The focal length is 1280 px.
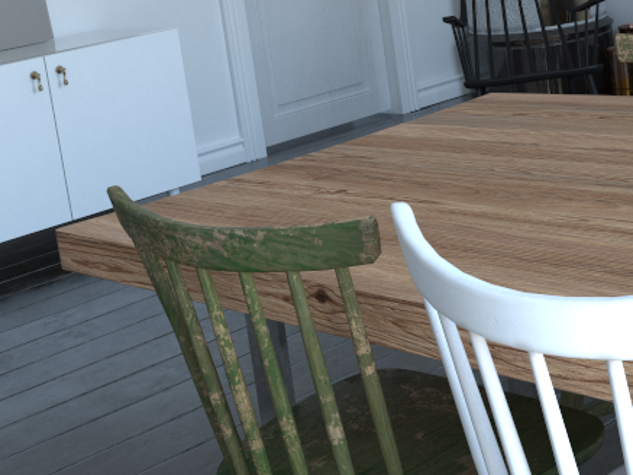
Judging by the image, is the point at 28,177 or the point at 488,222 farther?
the point at 28,177

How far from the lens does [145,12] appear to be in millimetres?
5438

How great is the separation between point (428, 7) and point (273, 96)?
1101mm

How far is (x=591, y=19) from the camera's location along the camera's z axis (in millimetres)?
6390

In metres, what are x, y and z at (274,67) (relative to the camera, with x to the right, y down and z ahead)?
(-0.20, -0.81, 6.02)

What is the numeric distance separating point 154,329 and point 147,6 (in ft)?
7.11

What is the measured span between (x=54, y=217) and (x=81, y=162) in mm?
227

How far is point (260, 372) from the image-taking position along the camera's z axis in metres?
2.06

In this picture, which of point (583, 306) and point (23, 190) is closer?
point (583, 306)

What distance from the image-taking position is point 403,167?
2.02m

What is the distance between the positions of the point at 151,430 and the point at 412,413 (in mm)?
1334

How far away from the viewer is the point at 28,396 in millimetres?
3315

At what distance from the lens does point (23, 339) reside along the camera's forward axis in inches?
148

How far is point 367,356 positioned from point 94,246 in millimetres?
594

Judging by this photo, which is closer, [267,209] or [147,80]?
[267,209]

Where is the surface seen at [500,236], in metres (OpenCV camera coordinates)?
(0.22, 0.00, 1.56)

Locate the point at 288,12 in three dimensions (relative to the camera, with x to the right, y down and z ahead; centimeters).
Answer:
(-13, -108, 605)

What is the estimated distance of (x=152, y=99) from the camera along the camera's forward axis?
15.9ft

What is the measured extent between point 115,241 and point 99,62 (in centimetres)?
300

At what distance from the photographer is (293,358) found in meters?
3.32

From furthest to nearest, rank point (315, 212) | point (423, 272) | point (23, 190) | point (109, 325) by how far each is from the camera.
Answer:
point (23, 190) > point (109, 325) > point (315, 212) > point (423, 272)

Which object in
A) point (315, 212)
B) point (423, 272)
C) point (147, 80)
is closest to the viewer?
point (423, 272)

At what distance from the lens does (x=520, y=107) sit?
2347 millimetres
